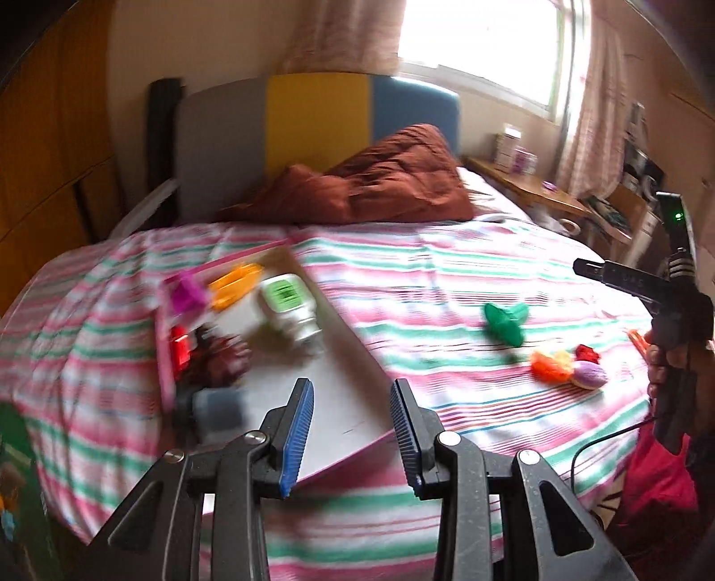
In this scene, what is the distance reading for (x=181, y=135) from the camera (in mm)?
733

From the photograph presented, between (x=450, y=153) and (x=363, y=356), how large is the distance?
25.18 inches

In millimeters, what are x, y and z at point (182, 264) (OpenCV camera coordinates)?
(-273, -76, 381)

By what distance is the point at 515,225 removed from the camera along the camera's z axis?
0.575 meters

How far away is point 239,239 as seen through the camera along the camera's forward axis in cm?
43.2

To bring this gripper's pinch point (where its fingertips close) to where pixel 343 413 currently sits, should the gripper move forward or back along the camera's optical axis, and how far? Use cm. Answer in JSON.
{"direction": "forward", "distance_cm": 9.7}

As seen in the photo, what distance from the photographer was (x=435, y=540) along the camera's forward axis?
0.490ft

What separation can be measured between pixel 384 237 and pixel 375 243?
30 mm

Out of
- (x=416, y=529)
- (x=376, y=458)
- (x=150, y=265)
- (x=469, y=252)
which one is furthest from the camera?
(x=469, y=252)

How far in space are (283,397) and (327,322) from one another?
0.317ft

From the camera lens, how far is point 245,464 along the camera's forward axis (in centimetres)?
6.4

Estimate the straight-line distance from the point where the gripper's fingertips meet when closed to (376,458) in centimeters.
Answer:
11.1

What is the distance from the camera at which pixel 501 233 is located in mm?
532

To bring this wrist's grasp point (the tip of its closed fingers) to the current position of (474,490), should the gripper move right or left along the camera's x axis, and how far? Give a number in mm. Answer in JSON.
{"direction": "right", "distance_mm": 31}

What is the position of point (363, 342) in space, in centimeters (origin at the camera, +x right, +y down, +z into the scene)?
(1.1, 2.8, 25.1)

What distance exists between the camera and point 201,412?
0.564ft

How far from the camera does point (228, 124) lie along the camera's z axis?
0.750 meters

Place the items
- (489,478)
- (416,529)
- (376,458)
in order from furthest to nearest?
(376,458) > (416,529) > (489,478)

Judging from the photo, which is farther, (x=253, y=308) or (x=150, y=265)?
(x=150, y=265)

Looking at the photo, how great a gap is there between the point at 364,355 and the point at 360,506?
135mm

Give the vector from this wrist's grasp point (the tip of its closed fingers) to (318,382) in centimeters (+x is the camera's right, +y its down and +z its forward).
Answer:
(-3.1, 3.1, 11.9)

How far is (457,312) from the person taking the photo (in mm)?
339

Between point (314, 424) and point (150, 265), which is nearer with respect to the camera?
point (314, 424)

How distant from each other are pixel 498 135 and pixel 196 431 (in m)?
1.698

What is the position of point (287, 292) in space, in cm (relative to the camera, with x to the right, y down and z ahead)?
(-6.5, -1.9, 27.3)

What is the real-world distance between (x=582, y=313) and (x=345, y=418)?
453 mm
